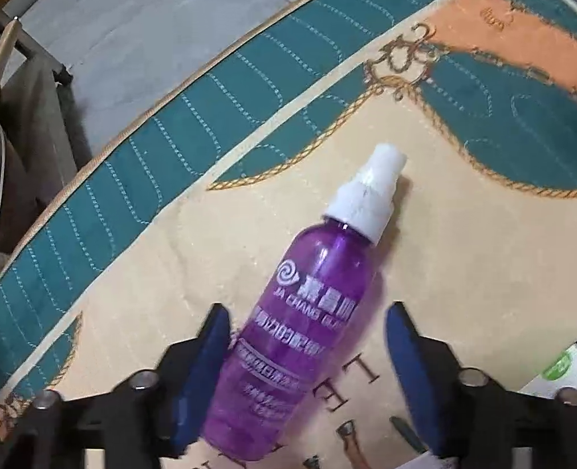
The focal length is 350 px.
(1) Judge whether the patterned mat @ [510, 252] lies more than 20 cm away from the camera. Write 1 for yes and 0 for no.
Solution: 0
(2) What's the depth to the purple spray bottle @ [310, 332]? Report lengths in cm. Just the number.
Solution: 11
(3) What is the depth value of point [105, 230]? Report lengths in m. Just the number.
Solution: 0.16
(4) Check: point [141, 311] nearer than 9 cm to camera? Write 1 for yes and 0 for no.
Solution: 0
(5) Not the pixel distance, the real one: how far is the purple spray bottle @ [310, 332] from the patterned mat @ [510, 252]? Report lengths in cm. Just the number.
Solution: 9
